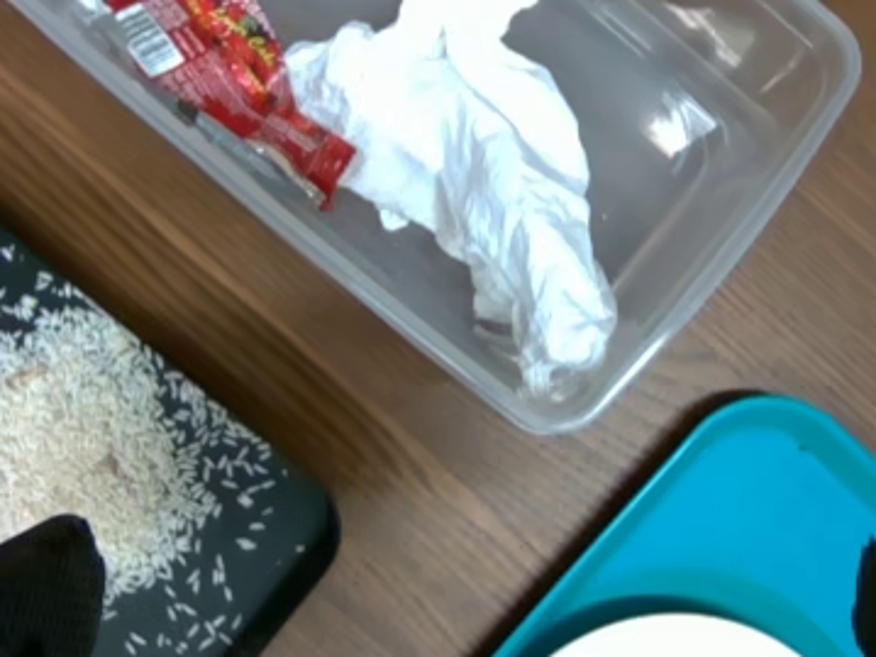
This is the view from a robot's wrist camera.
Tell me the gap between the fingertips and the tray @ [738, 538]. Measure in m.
0.31
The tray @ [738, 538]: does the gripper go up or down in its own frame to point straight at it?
down
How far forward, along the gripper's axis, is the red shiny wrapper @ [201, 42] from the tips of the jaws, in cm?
28
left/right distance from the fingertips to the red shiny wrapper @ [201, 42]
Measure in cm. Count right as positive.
-12
